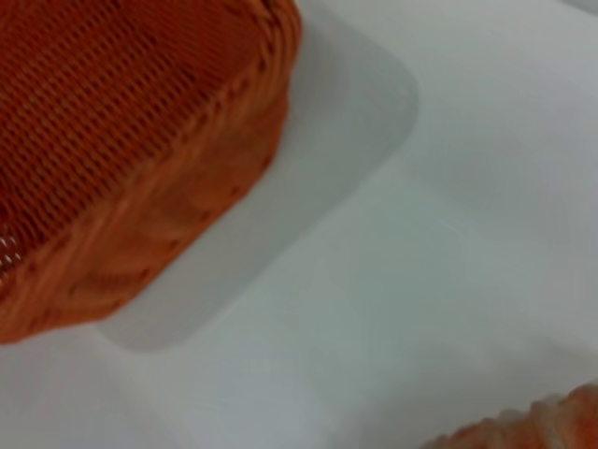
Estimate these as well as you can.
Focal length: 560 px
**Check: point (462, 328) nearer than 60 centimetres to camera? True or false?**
True.

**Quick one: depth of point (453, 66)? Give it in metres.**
Approx. 0.330 metres.

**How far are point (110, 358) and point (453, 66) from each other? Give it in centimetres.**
Approx. 25.9 centimetres.

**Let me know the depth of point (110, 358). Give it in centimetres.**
Approx. 32.5 centimetres.

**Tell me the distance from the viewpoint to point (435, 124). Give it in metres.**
Approx. 0.320 metres.

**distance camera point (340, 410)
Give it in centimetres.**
Approx. 28.2 centimetres.

